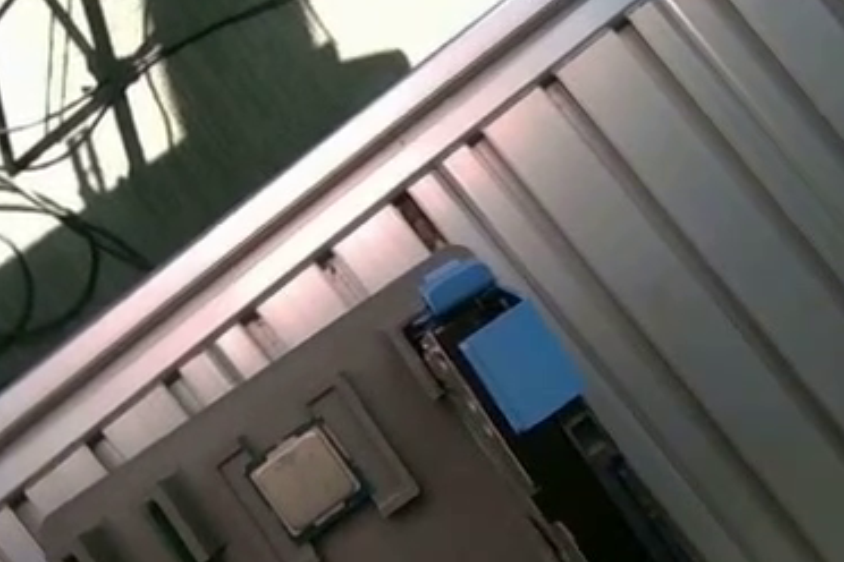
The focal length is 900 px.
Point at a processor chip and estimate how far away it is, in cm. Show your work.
Pixel: (302, 479)
Edge pixels: (282, 445), (331, 518)
Size in the image = sqrt((331 - 282)^2 + (518 - 445)^2) = 88 px
Real size: about 3.4 cm
Distance from the camera = focal length * real size / size in the image = 900 * 3.4 / 88 = 34.8 cm
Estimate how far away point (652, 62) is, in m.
0.38
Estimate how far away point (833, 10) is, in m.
0.38
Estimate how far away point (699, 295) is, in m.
0.38
